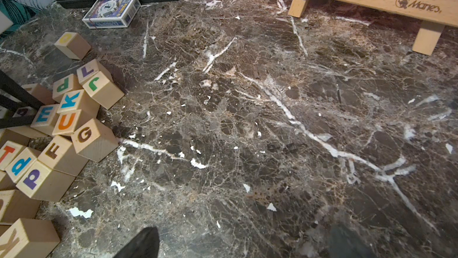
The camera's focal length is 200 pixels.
Operator: What is the current distance between the fingertips and the letter block located at (95, 142) in inches?
Robot: roughly 8.0 in
Operator: Do I correct left or right to get aligned with the wooden easel?
Robot: For the wooden easel, it's right.
Operator: Would a 11 in advance of the TCP along its approach vector fall short of the wooden easel? (Y/N)
Robot: N.
